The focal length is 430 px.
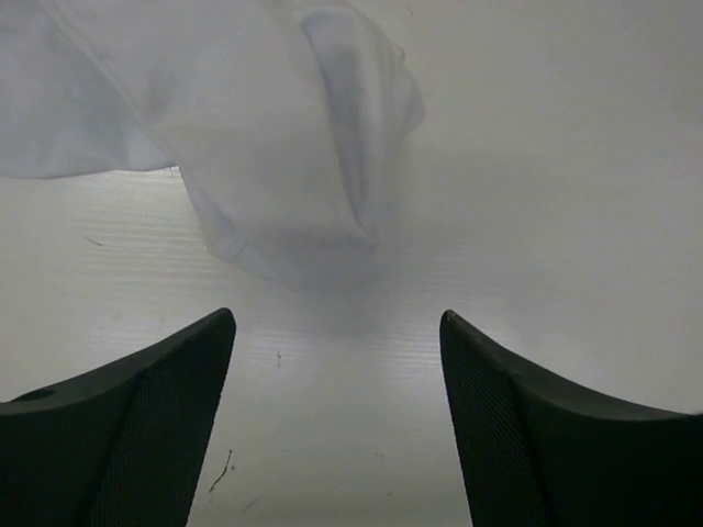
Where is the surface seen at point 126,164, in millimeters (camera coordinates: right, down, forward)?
(-143, -66, 272)

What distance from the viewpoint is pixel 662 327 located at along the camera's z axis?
1.213 feet

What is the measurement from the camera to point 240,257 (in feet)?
0.973

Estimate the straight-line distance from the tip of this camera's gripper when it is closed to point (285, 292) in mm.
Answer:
163

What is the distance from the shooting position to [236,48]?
26.7cm

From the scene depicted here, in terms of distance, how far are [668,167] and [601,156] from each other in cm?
6.2

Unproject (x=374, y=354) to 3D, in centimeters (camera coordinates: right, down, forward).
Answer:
(1.7, 6.6, 33.0)

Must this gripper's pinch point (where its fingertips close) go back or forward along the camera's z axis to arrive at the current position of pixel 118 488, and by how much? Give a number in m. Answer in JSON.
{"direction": "back", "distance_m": 0.072}

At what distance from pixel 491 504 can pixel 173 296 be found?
0.837ft

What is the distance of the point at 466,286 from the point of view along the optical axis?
0.329 m

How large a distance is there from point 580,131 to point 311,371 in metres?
0.267

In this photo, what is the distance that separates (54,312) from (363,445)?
244mm

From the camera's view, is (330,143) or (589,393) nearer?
(589,393)

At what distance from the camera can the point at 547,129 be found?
1.018 ft

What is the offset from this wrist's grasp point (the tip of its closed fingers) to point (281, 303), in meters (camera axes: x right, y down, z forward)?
(-0.044, 0.009, 0.159)

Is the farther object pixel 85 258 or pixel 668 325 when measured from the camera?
pixel 668 325

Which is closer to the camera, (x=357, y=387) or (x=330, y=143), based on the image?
(x=330, y=143)

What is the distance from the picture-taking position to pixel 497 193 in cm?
31.5

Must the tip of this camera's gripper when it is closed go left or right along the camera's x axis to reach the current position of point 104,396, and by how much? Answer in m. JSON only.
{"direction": "left", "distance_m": 0.037}

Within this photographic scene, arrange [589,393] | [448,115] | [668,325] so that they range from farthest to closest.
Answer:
1. [668,325]
2. [448,115]
3. [589,393]

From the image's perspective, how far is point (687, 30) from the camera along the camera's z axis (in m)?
0.312

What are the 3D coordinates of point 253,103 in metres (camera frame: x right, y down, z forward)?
(-0.063, -0.105, 0.276)

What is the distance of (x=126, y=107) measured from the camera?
0.265 meters

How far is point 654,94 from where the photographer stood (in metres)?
0.318

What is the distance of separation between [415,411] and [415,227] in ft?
0.488

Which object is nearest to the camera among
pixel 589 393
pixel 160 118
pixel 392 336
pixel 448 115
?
pixel 589 393

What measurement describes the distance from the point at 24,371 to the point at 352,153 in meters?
0.268
